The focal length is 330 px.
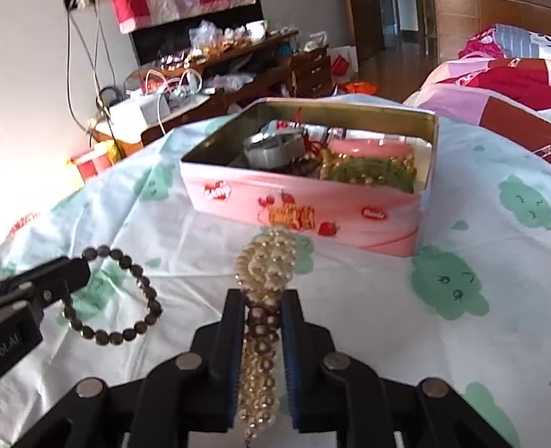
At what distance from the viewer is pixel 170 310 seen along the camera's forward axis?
0.196 meters

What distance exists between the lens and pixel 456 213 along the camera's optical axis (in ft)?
0.725

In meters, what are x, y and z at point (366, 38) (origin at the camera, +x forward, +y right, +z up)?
(2.856, 0.963, 1.889)

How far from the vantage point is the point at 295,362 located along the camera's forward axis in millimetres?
79

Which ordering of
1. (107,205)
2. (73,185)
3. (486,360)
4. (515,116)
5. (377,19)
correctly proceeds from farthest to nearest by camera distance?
(377,19) → (73,185) → (515,116) → (107,205) → (486,360)

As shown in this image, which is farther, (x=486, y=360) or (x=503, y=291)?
(x=503, y=291)

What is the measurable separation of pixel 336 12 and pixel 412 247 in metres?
2.980

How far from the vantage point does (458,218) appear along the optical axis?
0.709ft

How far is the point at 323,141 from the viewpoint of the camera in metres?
0.334

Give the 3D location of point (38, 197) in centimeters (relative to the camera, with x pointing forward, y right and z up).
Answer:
(119.0, -107.5, 11.8)

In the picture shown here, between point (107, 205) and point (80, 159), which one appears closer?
point (107, 205)

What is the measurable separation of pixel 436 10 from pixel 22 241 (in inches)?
125.45

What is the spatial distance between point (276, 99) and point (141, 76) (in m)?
1.284

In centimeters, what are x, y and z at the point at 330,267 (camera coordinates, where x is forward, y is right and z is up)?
(20.7, 3.5, -2.8)

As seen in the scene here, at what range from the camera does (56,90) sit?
3.592 ft

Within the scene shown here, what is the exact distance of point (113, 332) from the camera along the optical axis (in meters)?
0.178

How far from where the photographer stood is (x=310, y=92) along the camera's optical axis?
184.0 cm

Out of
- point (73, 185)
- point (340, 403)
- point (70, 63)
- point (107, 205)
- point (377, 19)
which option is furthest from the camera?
point (377, 19)

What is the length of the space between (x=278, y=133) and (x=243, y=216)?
86mm

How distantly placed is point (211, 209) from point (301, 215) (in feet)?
0.274

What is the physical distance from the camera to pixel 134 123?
3.481ft

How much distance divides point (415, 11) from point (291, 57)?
9.646ft

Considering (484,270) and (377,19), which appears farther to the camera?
(377,19)
